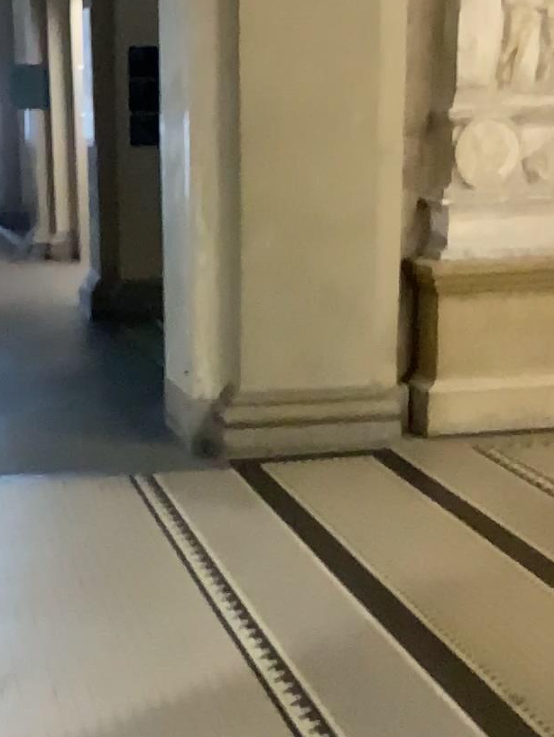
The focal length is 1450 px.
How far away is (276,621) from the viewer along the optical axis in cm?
417

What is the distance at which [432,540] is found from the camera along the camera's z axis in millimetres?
4918

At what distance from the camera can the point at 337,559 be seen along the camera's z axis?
4.71 meters

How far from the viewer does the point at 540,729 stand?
3.47 metres

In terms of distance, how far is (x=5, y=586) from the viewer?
4417 millimetres
